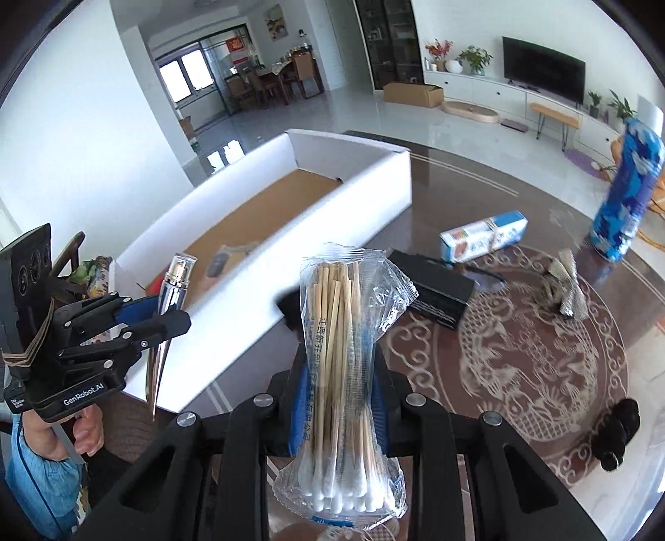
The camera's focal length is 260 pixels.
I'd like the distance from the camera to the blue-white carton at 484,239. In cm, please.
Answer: 29.4
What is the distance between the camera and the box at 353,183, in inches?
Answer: 11.7
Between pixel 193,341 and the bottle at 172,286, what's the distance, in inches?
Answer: 4.7
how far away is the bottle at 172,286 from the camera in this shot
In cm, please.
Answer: 15.8
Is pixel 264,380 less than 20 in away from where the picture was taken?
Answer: yep
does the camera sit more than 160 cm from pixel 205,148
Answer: yep
